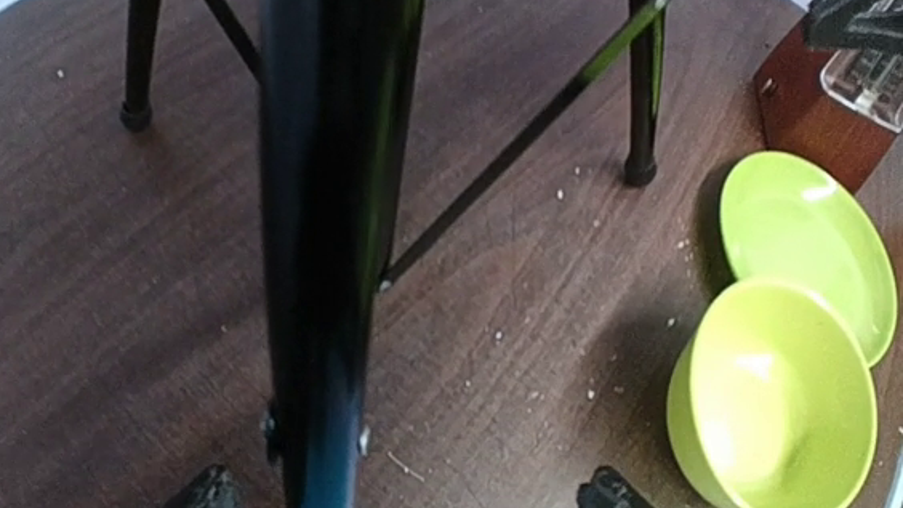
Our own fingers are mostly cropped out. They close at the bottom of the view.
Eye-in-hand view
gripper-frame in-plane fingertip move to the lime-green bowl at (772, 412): Right: 18 cm; down: 9 cm
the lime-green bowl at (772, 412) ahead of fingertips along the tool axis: 9 cm
